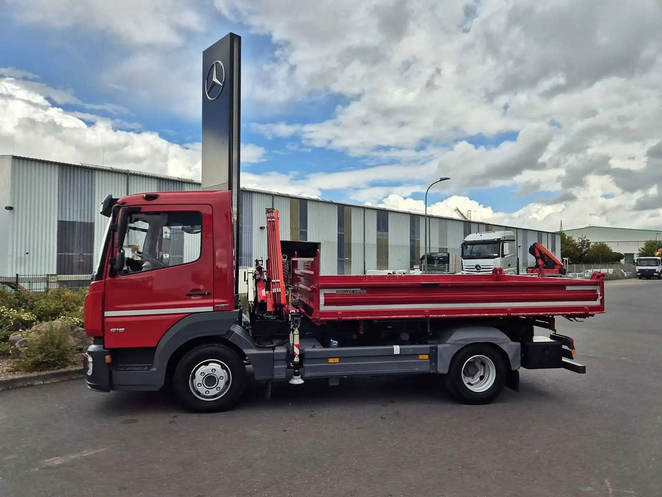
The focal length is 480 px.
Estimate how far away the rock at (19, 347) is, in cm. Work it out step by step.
Endpoints: (19, 333), (18, 358)
Real span ≈ 39.0 cm
Span in the image = √((19 - 18)² + (358 - 333)²) = 25 px
Depth = focal length × real span / span in the image = 480 × 39.0 / 25 = 748.8 cm
